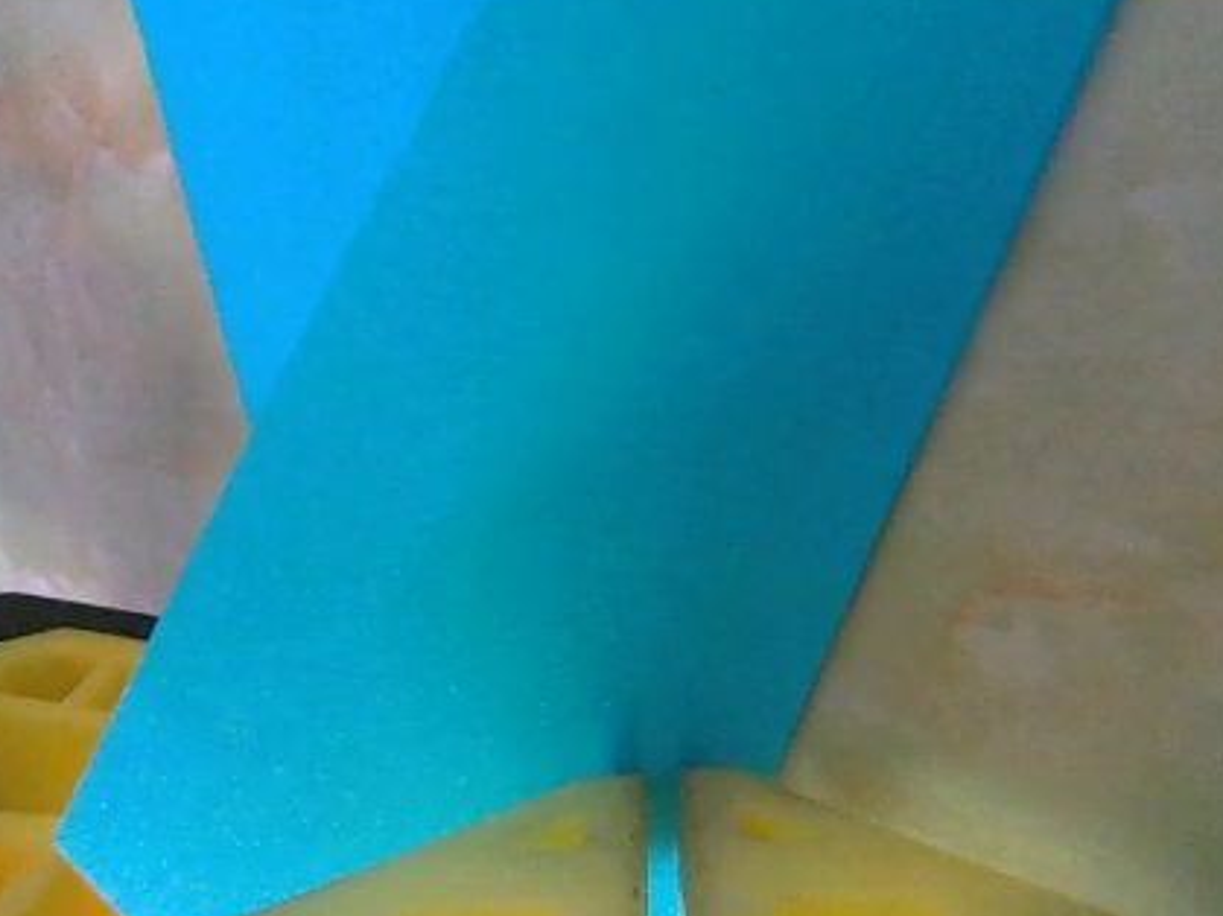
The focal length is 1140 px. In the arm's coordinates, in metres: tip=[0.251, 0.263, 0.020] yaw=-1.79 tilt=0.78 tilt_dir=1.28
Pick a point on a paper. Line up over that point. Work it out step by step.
Paper: pixel (564, 488)
Where the gripper would land: (725, 777)
Offset right in the image ≈ -0.005 m
Offset up in the image ≈ 0.031 m
Image right, in the arm's axes = (cos(yaw), sin(yaw)) = (cos(-1.79), sin(-1.79)) = (-0.217, -0.976)
Image up, in the arm's axes = (-sin(yaw), cos(yaw)) = (0.976, -0.217)
Move = offset right · image right + offset up · image up = -0.005 · (-0.217, -0.976) + 0.031 · (0.976, -0.217) = (0.031, -0.002) m
New position = tip + move = (0.251, 0.263) + (0.031, -0.002) = (0.282, 0.261) m
Distance to move = √(0.031² + (-0.002)²) = 0.031 m
Lined up already (within 0.02 m)? 0.031 ≥ 0.02, so no
